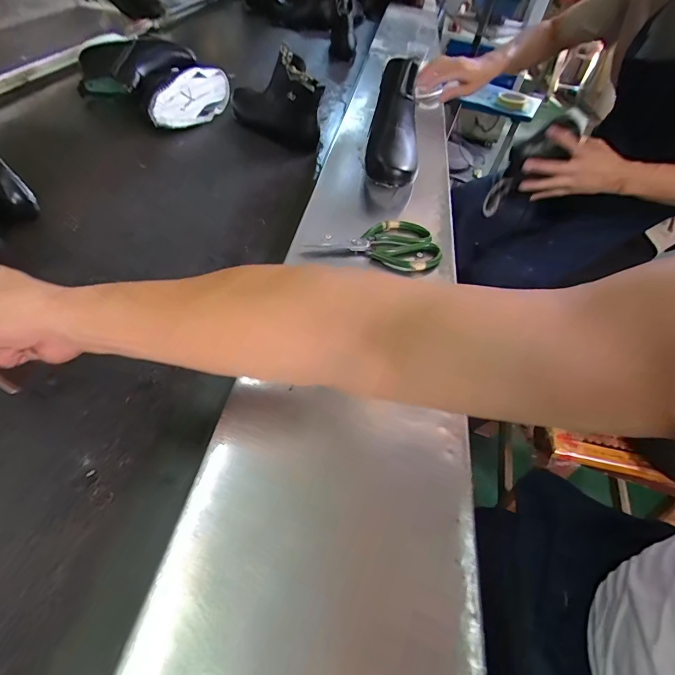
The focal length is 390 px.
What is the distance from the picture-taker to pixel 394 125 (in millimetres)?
627

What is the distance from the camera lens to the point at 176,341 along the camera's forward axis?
299 millimetres

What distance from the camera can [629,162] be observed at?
674 mm

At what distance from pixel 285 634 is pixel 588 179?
0.83m

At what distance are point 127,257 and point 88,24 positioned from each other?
1209mm

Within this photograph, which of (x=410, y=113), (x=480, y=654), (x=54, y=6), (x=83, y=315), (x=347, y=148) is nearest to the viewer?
(x=480, y=654)

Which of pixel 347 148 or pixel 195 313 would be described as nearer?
pixel 195 313

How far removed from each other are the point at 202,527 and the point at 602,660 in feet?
1.12

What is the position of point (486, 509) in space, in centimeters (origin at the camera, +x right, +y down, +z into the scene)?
(19.4, 22.4, 50.2)

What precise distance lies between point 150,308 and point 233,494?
0.516 feet

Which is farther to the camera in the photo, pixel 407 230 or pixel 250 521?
pixel 407 230

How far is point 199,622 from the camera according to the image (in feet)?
0.82

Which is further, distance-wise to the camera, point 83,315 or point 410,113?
point 410,113

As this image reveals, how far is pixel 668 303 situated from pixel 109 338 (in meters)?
0.36

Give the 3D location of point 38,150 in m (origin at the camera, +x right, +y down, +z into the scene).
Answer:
(-0.545, -0.341, 0.704)

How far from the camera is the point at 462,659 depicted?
25.5 centimetres

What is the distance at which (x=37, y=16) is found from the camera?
1.15 meters

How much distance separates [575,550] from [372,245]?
45.0 cm

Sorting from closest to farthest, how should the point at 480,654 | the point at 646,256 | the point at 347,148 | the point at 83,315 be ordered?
the point at 480,654 < the point at 83,315 < the point at 347,148 < the point at 646,256

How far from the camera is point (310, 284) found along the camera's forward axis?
27.5cm

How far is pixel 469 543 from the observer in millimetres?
299

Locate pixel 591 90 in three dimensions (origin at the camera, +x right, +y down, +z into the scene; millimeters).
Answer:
(1329, -1294, 2025)

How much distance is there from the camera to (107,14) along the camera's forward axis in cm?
120.3
